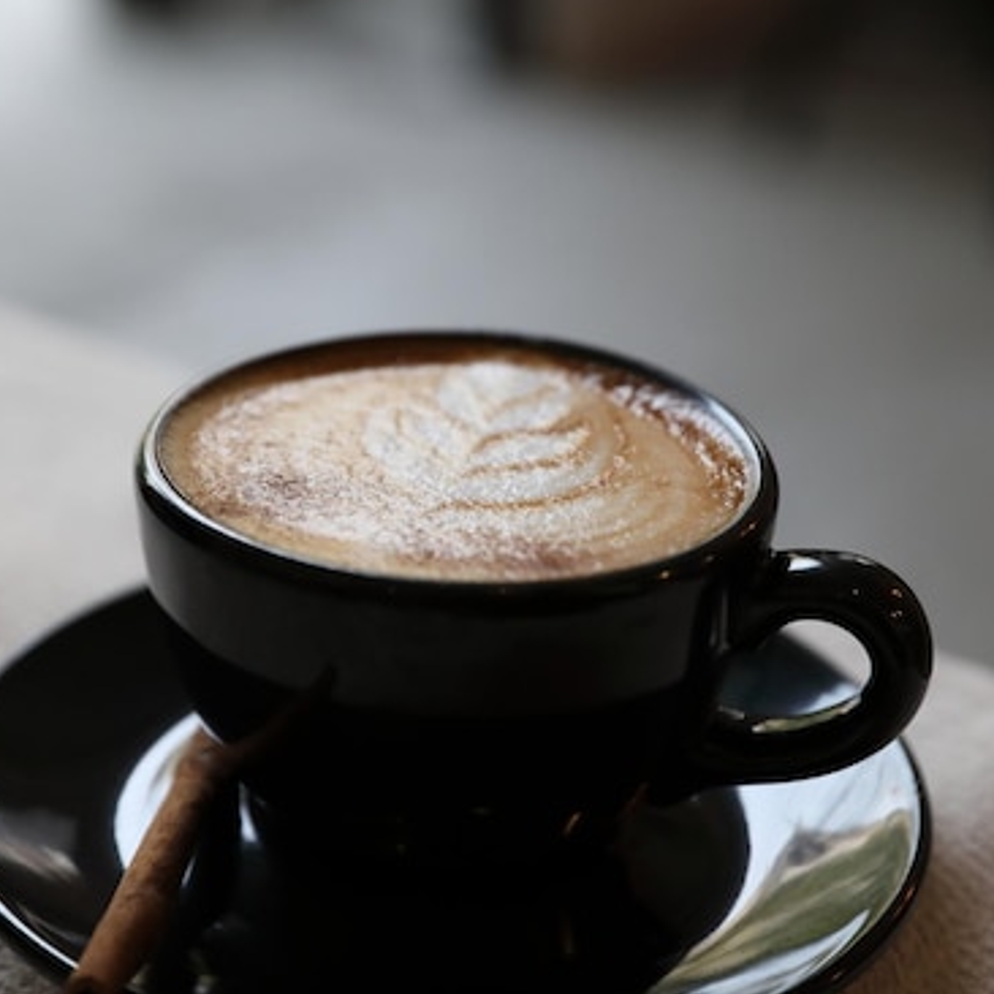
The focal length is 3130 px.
Compared with point (47, 530), is the cinnamon stick farther from the camera? (Y/N) N.
Distance of the cinnamon stick at (167, 862) relative to the cup handle at (837, 721)? Measure in centimetres. Answer in a sentence. Taking depth into account, the cup handle at (837, 721) and the cinnamon stick at (167, 862) are 10.3 centimetres apart.
Give me the range from the camera to the black ceramic saucer. Measure in centimetres. Answer in a sentence. Seen from the camera, the black ceramic saucer lies at a depth of 45.7 centimetres.
Guess how far the black coffee cup is from the lens. Measure in centimetres. Answer in a sentence. Along the camera's viewing axis, the black coffee cup is 44.2 centimetres out.
How far is the black ceramic saucer at (425, 943) away from the black coffee cup at (495, 639)? Measure in centimetres. Answer in a sentence. Between the black ceramic saucer at (425, 943) and the black coffee cup at (495, 639), the distance is 4.9 centimetres.
How far into the scene is point (463, 601), counting from the camera? Measure in centimetres. Tell me briefly. The range from the camera to point (463, 601) is 43.9 centimetres.
Would you say the cup rim sits under 80 centimetres away from the camera? (Y/N) Y.
